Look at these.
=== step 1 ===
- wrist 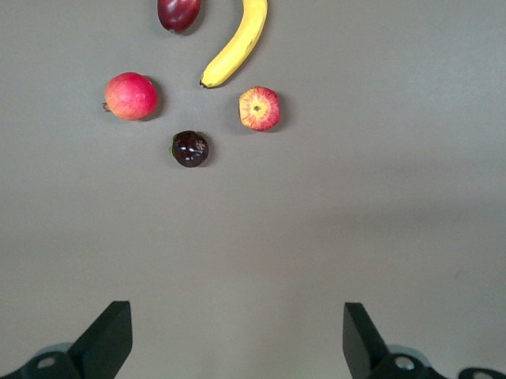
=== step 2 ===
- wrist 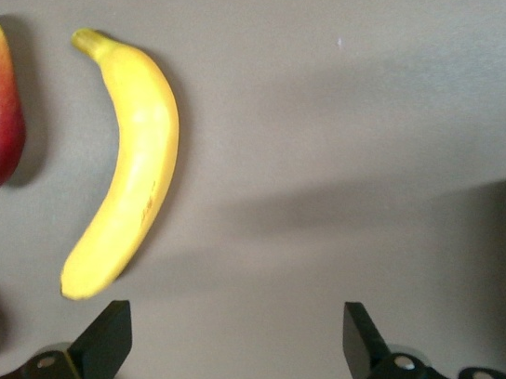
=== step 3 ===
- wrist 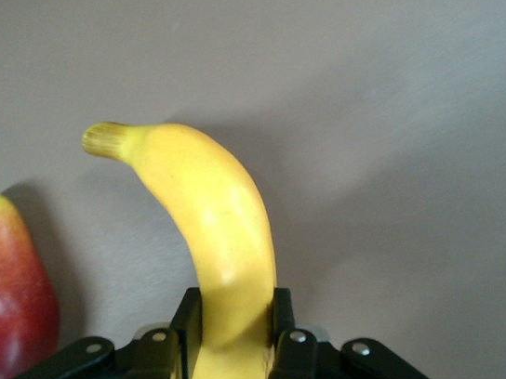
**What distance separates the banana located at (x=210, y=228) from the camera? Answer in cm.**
14.6 cm

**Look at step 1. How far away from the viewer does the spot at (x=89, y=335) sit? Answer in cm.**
12.3 cm

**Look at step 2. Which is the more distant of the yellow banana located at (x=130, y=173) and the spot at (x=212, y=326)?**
the spot at (x=212, y=326)

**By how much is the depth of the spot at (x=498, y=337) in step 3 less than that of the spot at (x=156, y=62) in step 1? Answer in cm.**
39.6 cm

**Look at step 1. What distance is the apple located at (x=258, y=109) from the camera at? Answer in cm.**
55.0 cm

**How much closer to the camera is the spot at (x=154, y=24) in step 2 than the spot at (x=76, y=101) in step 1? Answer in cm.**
38.1 cm

